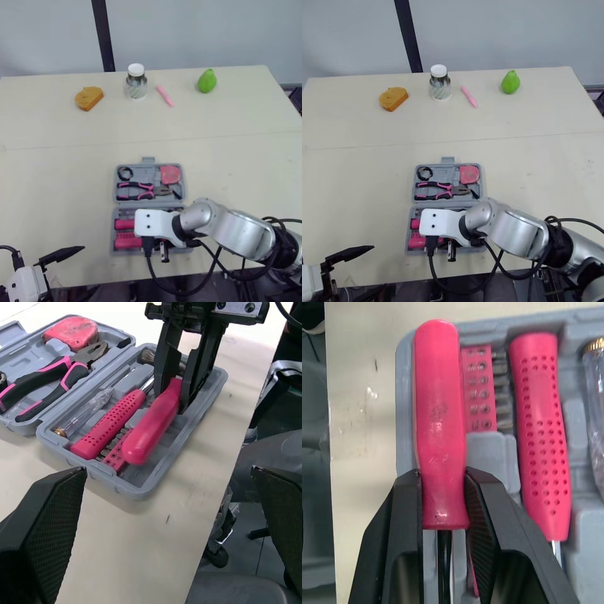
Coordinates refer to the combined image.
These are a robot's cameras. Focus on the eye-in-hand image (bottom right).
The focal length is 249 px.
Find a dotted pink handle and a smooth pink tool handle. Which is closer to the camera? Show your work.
Dotted pink handle: at (535, 422), depth ≈ 12.0 cm
Smooth pink tool handle: at (440, 409), depth ≈ 9.5 cm
Comparison: 9.5 < 12.0
Answer: smooth pink tool handle
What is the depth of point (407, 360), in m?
0.134
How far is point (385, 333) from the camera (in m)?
0.159
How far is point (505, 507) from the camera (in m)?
0.068
